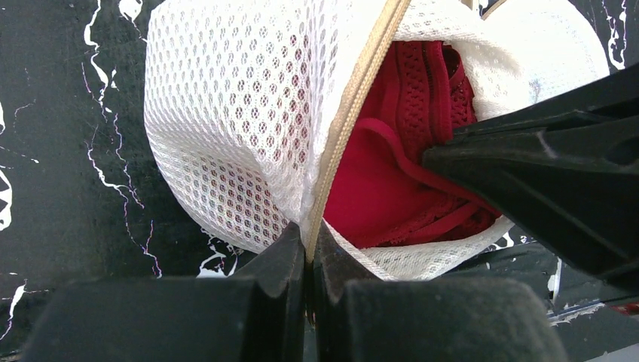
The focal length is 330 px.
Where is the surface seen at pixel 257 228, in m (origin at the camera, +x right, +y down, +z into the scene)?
(-0.025, 0.020, 0.143)

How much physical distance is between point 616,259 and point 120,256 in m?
0.229

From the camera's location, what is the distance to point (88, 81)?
17.2 centimetres

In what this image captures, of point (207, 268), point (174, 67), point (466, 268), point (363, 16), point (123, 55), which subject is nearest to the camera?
point (363, 16)

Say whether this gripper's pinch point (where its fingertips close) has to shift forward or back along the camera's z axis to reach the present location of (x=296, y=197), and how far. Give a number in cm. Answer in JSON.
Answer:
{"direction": "back", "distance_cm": 3.4}

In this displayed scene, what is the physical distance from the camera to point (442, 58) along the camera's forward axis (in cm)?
14.9

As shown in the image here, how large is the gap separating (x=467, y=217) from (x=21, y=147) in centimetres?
22.8

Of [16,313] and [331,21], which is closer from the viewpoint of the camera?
[331,21]

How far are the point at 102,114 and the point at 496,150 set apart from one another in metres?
0.192

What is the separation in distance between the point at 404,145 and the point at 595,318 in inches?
11.77

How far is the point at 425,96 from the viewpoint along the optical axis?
151mm

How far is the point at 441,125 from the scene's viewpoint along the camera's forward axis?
0.147m

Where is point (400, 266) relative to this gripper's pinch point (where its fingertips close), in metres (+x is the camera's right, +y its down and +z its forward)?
(0.043, 0.021, 0.002)

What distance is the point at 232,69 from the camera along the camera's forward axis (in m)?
0.111

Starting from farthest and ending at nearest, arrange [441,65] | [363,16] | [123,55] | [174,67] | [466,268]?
[466,268] > [123,55] > [441,65] > [174,67] > [363,16]

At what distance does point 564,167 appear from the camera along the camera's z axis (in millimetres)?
97

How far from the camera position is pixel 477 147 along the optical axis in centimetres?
12.6

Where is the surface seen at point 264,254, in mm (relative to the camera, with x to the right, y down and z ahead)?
(-15, 21, 97)

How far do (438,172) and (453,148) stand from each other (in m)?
0.015

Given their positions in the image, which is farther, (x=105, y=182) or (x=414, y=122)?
(x=105, y=182)

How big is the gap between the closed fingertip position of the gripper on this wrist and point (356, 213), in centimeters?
2.7

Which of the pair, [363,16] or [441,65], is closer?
[363,16]

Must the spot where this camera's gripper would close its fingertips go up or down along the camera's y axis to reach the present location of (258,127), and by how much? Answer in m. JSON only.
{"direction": "up", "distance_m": 0.037}

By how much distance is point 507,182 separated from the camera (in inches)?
4.93

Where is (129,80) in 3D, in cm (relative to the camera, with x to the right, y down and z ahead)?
(-10.1, -5.7, 17.7)

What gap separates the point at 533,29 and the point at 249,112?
207 mm

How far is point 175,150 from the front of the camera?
0.482 ft
